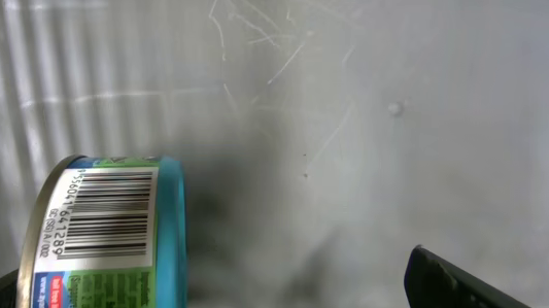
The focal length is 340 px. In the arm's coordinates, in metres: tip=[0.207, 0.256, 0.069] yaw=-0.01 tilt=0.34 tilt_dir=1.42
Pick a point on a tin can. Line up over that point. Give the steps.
Tin can: at (103, 271)
Spot straight below the gripper: (232, 208)
Gap right in the picture ≈ -0.029 m
Gap up in the picture ≈ 0.011 m (measured parallel to the ground, though from here the point appears below the landing spot)
Picture right, in the arm's axes = (cos(yaw), sin(yaw)) = (cos(-0.01), sin(-0.01)) = (1.000, -0.010)
Picture up, in the arm's axes = (-sin(yaw), cos(yaw)) = (0.010, 1.000)
Move = gap right × picture right + gap up × picture up = -0.029 × (1.000, -0.010) + 0.011 × (0.010, 1.000) = (-0.029, 0.011) m
Goal = tip + move = (0.207, 0.256) + (-0.029, 0.011) = (0.178, 0.267) m
Length of the move = √((-0.029)² + 0.011²) = 0.031 m
Lined up already (within 0.02 m)? 0.031 ≥ 0.02, so no
